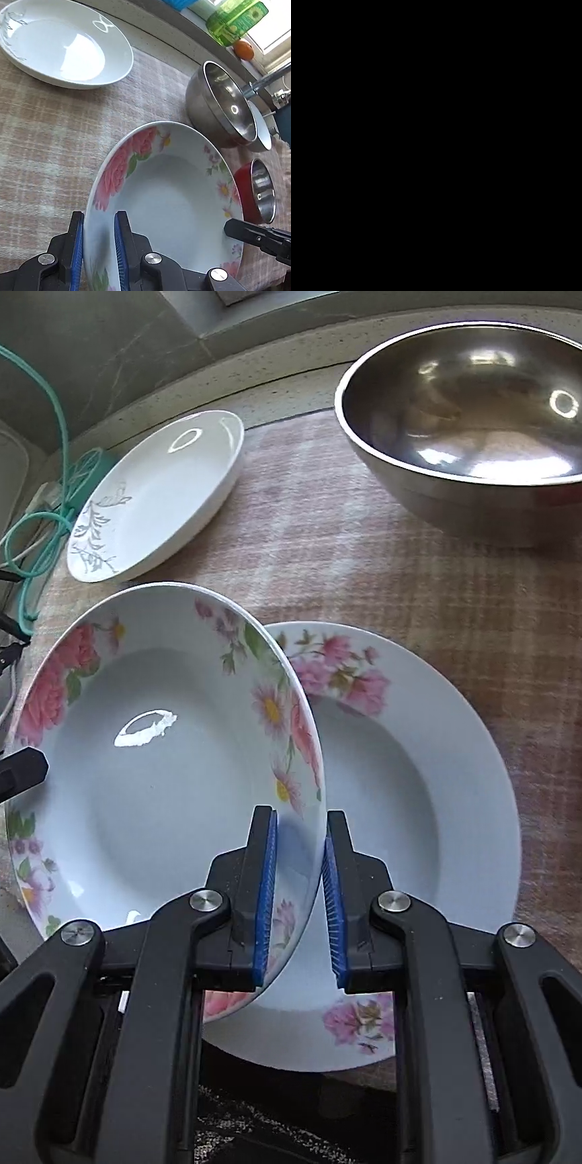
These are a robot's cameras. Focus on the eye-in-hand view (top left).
Compute the depth difference, the spot at [263, 196] minus the spot at [37, 147]. No need to be exact. Write numbers in words. -> eighteen centimetres
Compute the depth difference, the spot at [48, 101] minus the spot at [152, 221]. No need to be exact. Write numbers in words. -> three centimetres
Compute the depth difference, the spot at [269, 270] minus the spot at [25, 232]. No need to be exact. Write numbers in words. -> twenty-four centimetres
What's the range from the camera to the spot at [30, 79]? No need to be exact. Write numbers in words. -> twenty centimetres
Quick check: how far is the spot at [37, 147] from the spot at [269, 270]? No need to be exact. Write numbers in words. -> fifty-three centimetres
